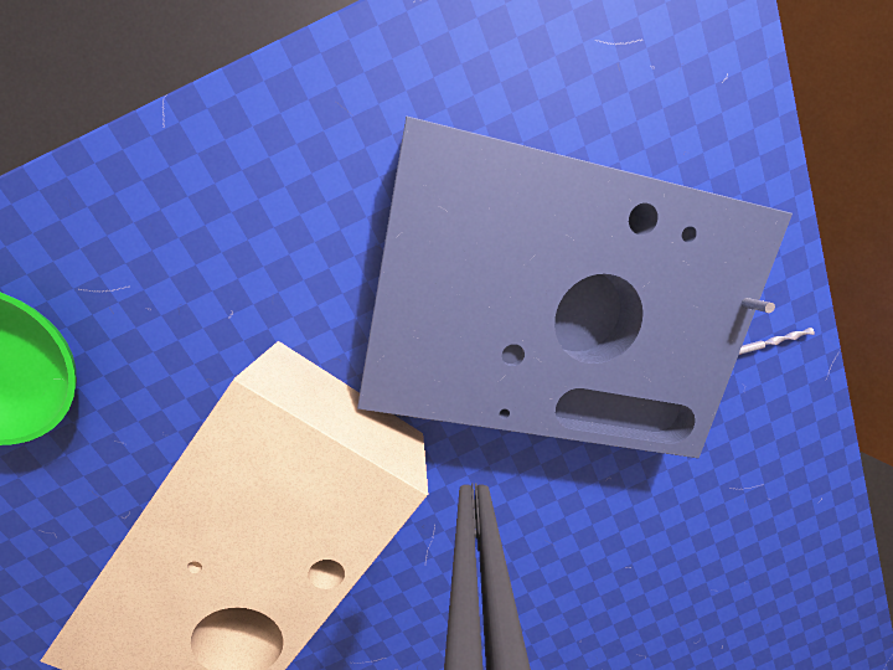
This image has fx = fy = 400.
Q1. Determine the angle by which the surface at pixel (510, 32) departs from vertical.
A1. 90°

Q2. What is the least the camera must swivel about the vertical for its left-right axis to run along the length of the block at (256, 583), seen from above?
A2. 53°

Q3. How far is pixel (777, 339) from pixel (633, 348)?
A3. 0.11 m

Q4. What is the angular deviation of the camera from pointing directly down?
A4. 15°

